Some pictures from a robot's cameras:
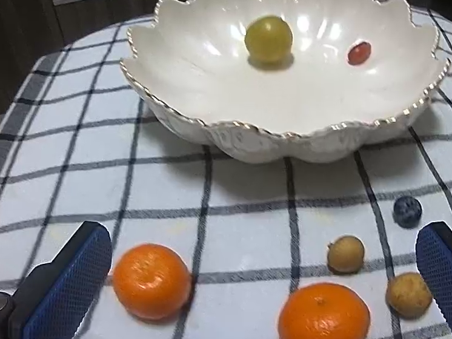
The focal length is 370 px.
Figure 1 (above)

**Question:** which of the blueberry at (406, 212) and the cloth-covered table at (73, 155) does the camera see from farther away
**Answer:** The cloth-covered table

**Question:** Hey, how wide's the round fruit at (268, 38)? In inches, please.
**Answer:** 1.9 in

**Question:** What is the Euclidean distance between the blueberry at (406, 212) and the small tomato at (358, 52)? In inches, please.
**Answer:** 7.6 in

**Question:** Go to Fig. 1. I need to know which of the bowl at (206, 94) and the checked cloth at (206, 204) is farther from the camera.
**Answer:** The bowl

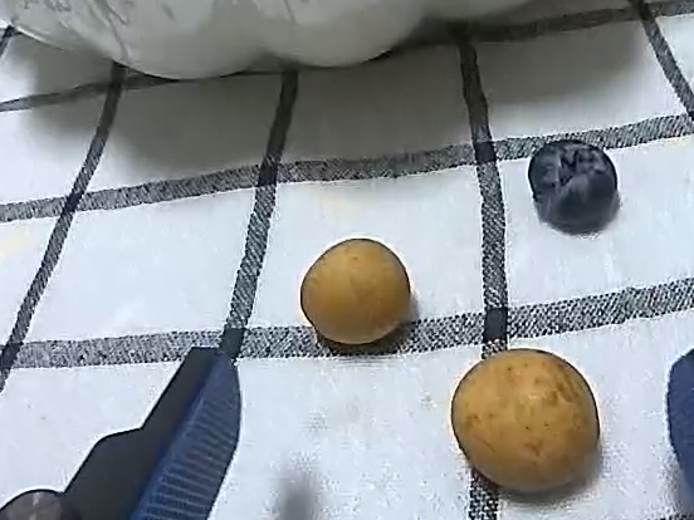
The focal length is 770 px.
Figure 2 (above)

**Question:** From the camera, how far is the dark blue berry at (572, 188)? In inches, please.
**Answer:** 7.0 in

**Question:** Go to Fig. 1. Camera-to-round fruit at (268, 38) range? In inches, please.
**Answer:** 14.3 in

